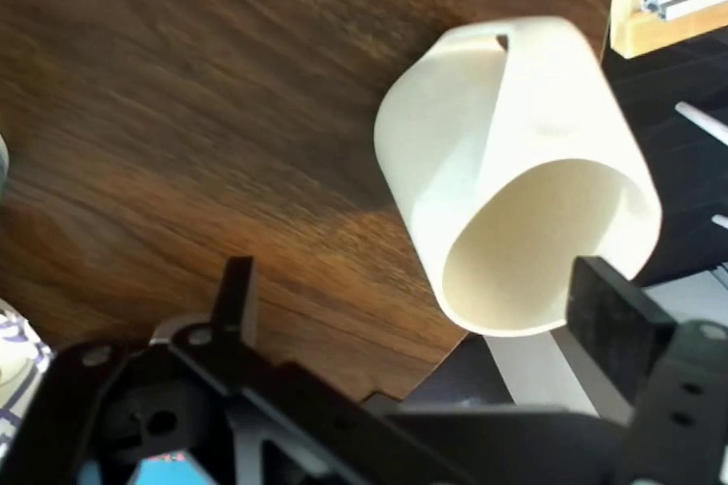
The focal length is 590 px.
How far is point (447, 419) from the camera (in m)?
0.095
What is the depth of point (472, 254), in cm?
23.9
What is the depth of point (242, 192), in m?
0.291
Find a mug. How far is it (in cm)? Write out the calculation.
Location: (452, 125)
Endpoints: (403, 221), (628, 125)
Size in pixels = √((628 − 403)² + (221 − 125)²) = 245 px
Physical size ≈ 7.8 cm
Depth = focal length × physical size ÷ size in pixels = 590 × 7.8 ÷ 245 = 18.8 cm
